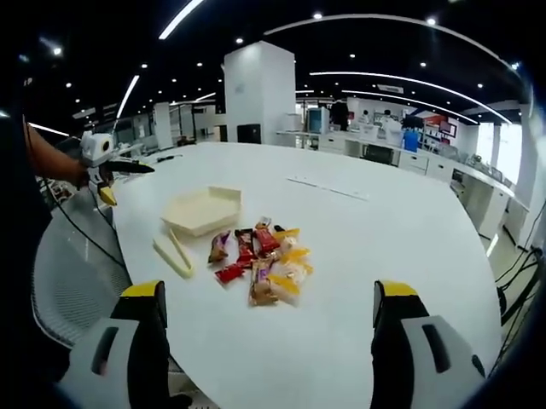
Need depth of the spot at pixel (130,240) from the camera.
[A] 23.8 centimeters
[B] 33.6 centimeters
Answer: B
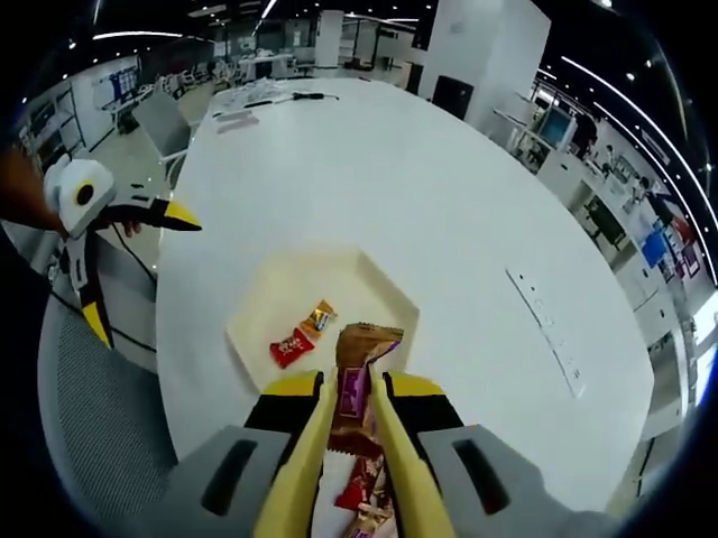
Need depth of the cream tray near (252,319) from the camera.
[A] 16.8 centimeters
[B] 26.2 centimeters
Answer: B
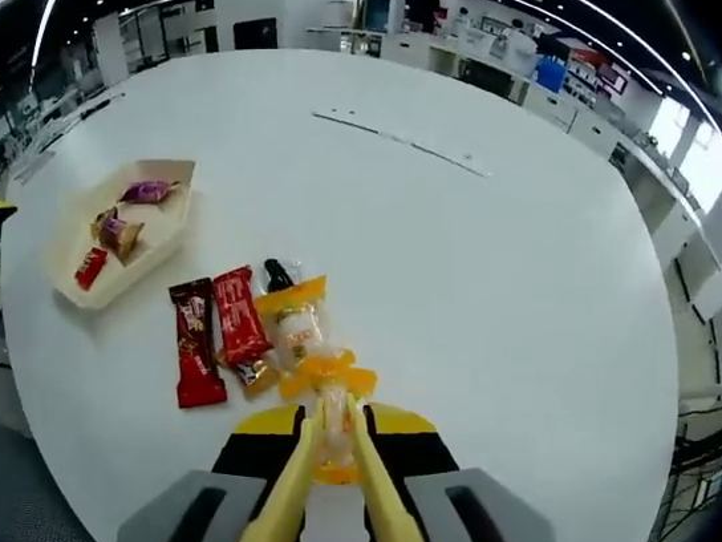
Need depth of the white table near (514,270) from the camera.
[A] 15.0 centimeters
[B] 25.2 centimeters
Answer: B
